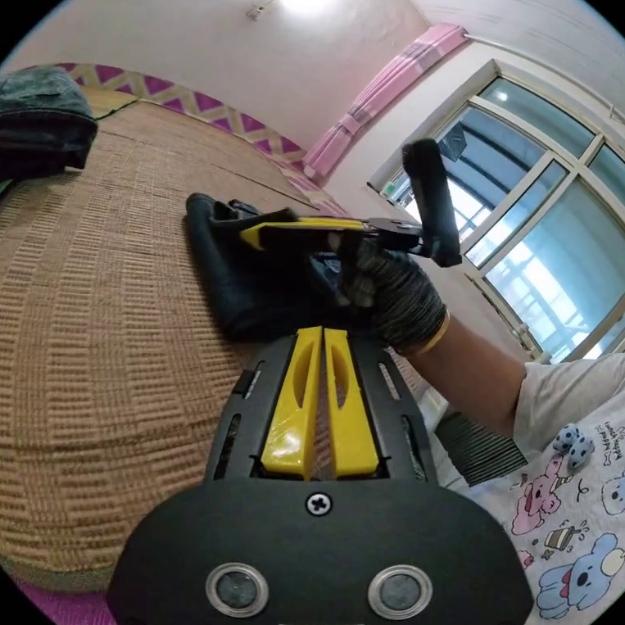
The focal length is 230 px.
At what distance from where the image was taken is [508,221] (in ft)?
3.742

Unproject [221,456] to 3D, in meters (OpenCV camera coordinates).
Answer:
(-0.030, 0.045, 0.061)

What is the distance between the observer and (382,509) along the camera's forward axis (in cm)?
4.0

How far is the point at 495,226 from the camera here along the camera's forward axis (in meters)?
1.203

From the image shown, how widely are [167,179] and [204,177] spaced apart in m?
0.142

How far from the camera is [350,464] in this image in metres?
0.058

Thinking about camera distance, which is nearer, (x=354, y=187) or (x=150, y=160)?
(x=150, y=160)

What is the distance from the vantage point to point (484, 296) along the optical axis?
123.0 centimetres

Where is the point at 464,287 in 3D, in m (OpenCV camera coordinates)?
(0.945, -0.167, 1.256)

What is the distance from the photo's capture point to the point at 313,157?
1.805 meters

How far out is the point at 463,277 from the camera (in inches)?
49.69

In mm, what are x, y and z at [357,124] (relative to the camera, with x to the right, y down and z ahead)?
(361, -1654, 1617)

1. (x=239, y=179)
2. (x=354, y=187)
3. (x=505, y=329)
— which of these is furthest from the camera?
(x=354, y=187)

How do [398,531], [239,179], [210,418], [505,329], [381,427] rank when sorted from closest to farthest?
[398,531]
[381,427]
[210,418]
[239,179]
[505,329]

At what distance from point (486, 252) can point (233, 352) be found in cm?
167.1

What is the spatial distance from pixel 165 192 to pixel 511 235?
5.825ft

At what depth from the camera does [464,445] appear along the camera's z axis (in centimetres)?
99.3

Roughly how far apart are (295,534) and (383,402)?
0.053 m

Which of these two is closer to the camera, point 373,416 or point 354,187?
point 373,416

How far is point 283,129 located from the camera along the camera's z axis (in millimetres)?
1692

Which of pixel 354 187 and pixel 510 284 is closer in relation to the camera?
pixel 510 284

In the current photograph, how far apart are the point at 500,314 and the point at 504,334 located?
6.02 inches

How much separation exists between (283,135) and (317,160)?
0.402 m
